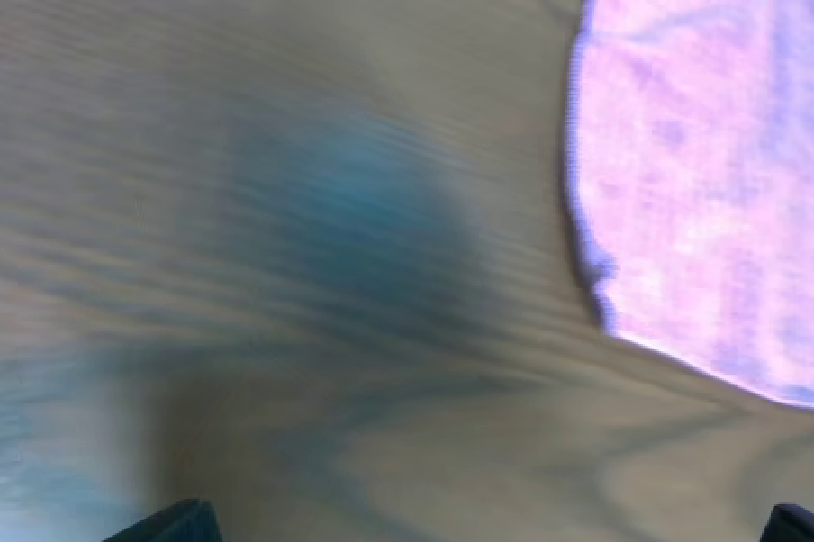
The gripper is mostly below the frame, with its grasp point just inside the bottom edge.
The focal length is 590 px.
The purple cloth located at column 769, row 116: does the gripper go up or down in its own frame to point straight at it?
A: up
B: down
A

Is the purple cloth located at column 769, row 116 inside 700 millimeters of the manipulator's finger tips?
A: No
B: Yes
B

